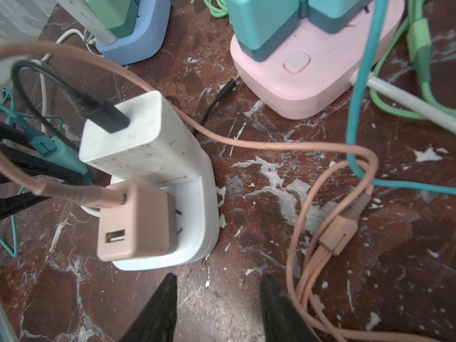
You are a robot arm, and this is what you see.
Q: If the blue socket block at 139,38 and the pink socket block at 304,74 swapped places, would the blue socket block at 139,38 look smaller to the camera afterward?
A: no
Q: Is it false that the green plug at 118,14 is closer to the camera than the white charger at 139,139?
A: yes
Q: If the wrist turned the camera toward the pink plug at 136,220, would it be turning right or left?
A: left
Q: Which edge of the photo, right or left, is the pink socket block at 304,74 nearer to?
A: right
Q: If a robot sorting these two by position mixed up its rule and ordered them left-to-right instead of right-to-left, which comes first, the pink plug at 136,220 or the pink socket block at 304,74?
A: the pink plug
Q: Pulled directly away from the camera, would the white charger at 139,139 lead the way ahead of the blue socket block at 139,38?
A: no
